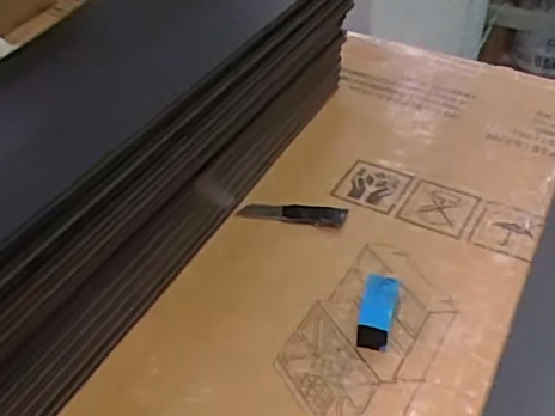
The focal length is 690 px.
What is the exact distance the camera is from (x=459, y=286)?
1.874 ft

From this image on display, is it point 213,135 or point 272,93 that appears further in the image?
point 272,93

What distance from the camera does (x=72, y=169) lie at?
3.292ft

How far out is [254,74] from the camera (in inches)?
25.67

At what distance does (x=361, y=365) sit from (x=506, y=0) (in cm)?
222.8

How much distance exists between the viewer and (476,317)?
0.543 m

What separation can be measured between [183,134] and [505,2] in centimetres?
210.3

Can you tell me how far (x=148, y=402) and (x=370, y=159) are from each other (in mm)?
337

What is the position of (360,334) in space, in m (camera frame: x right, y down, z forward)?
(0.063, 0.095, 0.516)

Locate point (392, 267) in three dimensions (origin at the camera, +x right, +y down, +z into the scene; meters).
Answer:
(0.100, 0.051, 0.589)

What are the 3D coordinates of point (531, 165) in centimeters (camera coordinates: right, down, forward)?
(25.9, -4.3, 69.4)

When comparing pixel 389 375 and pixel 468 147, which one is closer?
pixel 389 375

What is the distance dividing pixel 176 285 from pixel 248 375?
0.363 ft

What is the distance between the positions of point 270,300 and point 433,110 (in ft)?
1.095

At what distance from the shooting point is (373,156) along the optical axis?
70.0 cm

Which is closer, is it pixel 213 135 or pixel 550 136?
pixel 213 135

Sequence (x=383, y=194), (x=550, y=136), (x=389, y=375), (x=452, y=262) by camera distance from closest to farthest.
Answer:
(x=389, y=375)
(x=452, y=262)
(x=383, y=194)
(x=550, y=136)

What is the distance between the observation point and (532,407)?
31.24 inches

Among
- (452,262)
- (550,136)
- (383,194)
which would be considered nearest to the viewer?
(452,262)

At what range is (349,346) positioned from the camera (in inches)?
20.65

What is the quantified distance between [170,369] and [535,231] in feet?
1.123

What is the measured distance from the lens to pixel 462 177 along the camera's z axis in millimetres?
680

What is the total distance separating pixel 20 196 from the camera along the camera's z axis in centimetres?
99.2
